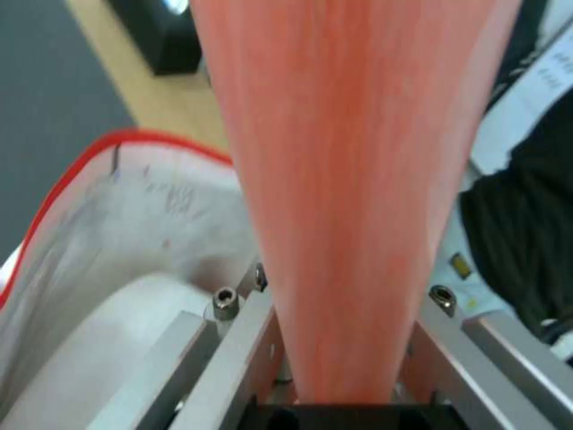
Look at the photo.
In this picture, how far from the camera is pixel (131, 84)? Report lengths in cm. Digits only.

57.8

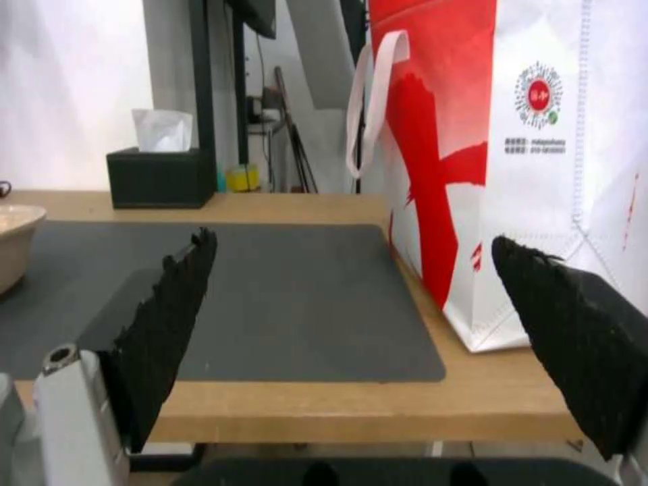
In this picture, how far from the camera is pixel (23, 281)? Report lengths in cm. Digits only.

45.2

